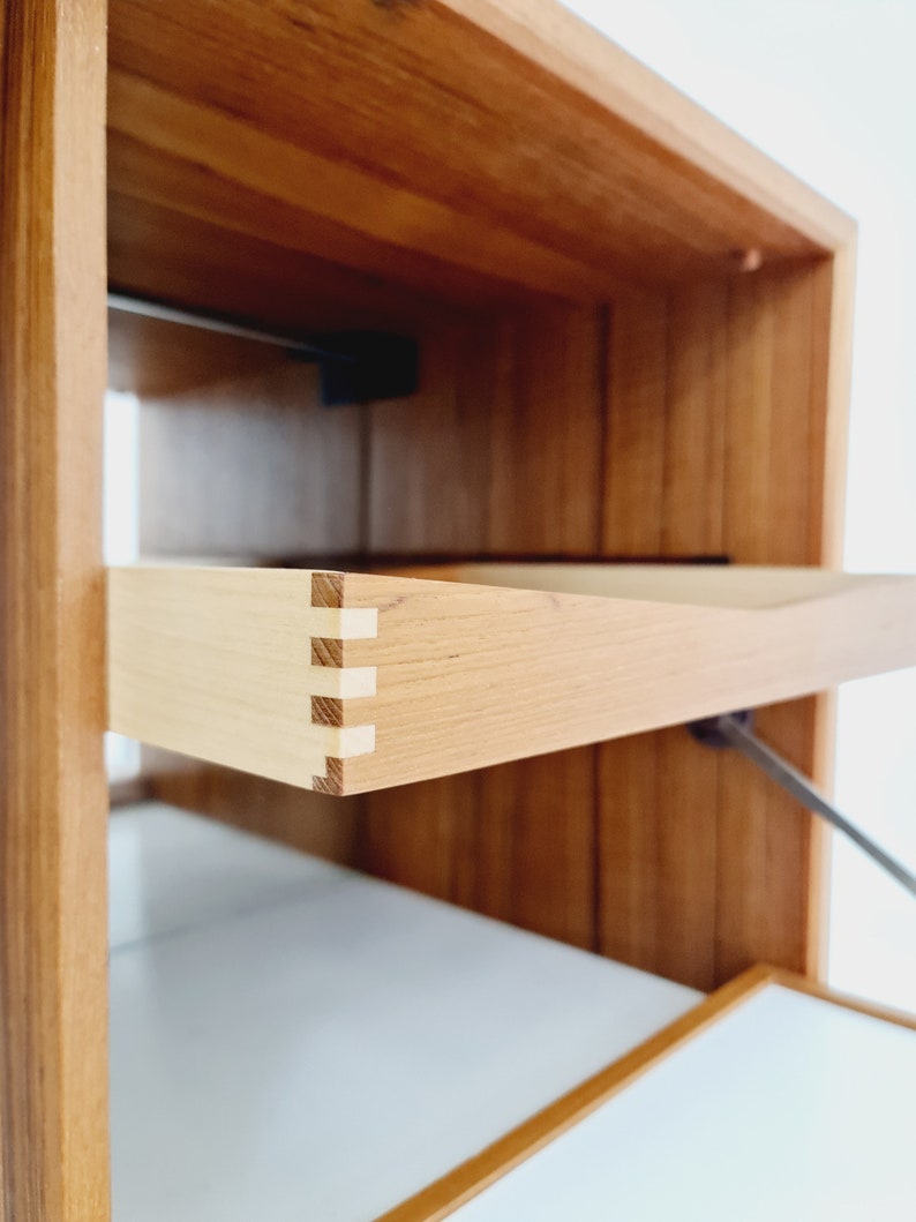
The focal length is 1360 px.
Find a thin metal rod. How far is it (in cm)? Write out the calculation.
Position in the image: (219, 325)
Opposite edges: (109, 298), (351, 359)
Apparent size = √((351 − 109)² + (359 − 298)²) = 250 px
Actual size ≈ 14.0 cm
Depth = focal length × actual size ÷ apparent size = 1360 × 14.0 ÷ 250 = 76.2 cm
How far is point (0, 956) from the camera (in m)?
0.468
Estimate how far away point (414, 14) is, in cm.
48.7
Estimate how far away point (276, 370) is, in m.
0.871
